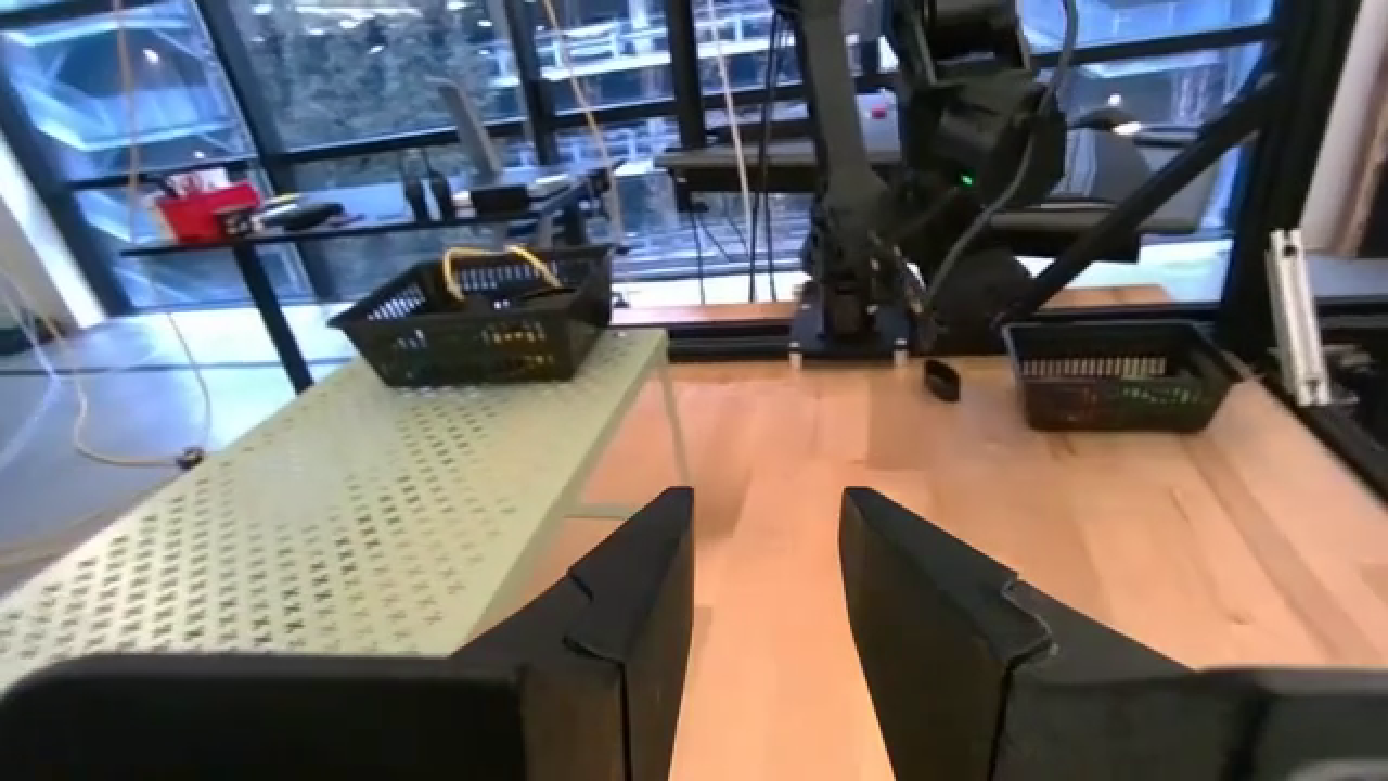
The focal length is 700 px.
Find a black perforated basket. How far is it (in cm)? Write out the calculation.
Position in the image: (430, 339)
Endpoints: (344, 330), (610, 310)
Span in the image = sqrt((610 - 344)^2 + (330 - 310)^2) = 267 px
True span: about 15.9 cm
Depth = focal length * true span / span in the image = 700 * 15.9 / 267 = 41.7 cm
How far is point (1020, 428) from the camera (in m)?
0.586
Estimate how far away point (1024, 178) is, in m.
0.435
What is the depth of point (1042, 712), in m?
0.054
